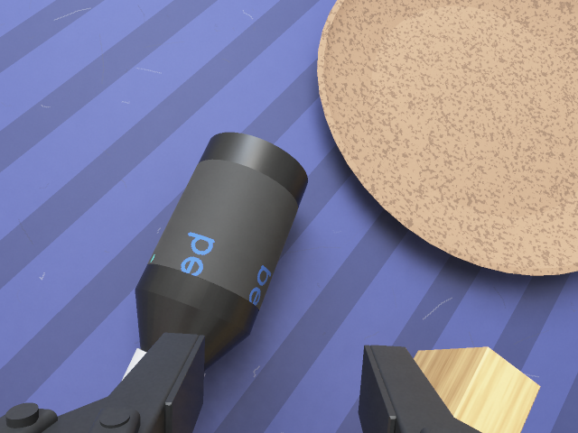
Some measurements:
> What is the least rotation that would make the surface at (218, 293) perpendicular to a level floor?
72 degrees
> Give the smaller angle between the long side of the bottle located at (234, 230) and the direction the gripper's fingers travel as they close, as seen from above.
73 degrees
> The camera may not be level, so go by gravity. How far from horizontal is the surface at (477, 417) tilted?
0 degrees
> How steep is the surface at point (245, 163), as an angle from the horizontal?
7 degrees
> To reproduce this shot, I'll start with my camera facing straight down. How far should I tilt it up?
21 degrees
